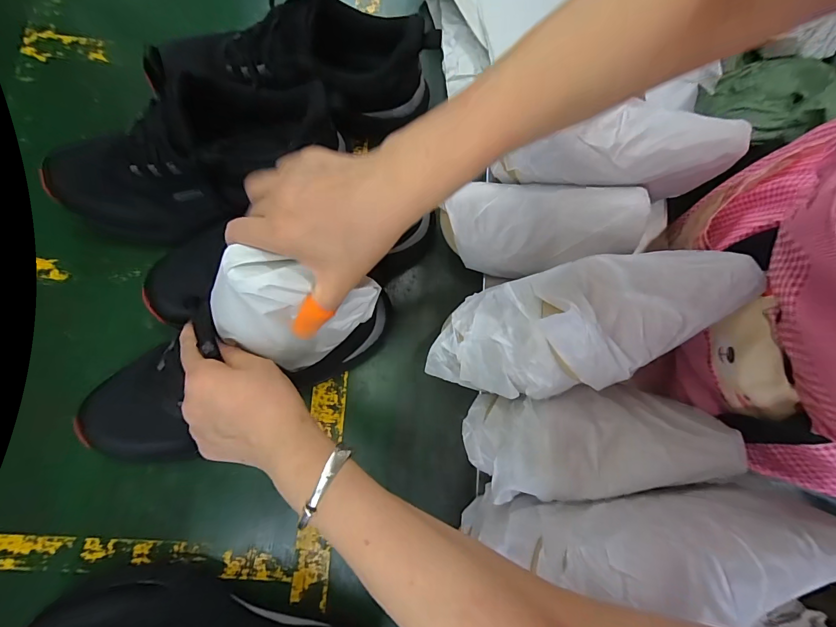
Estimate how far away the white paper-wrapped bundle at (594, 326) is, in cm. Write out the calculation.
Edges: (426, 372), (759, 266)
Real size across the line of sight: about 29.4 cm
Apparent size = sqrt((759 - 426)^2 + (372 - 266)^2) = 349 px
Focal length: about 370 px
Distance = focal length * real size / apparent size = 370 * 29.4 / 349 = 31.2 cm
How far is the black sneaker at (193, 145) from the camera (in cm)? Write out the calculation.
Edges: (97, 227), (320, 82)
Real size across the line of sight: about 28.4 cm
Apparent size = sqrt((320 - 97)^2 + (227 - 82)^2) = 266 px
Distance = focal length * real size / apparent size = 370 * 28.4 / 266 = 39.5 cm
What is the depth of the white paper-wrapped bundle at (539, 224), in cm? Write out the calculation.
Edges: (439, 216), (665, 223)
Real size across the line of sight: about 26.1 cm
Apparent size = sqrt((665 - 439)^2 + (223 - 216)^2) = 226 px
Distance = focal length * real size / apparent size = 370 * 26.1 / 226 = 42.7 cm
